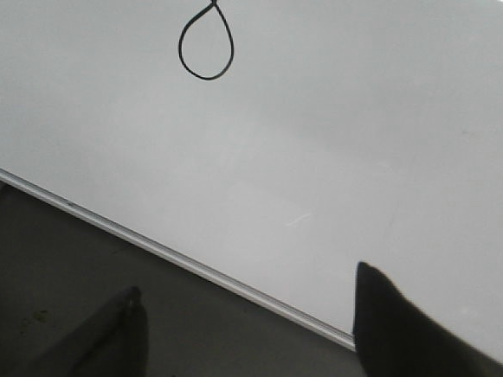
> Please say if the whiteboard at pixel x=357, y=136 is on the left or right of the tool.
right
> After a 600 mm push forward along its pointing axis, is the end effector still shy of the whiteboard?
no
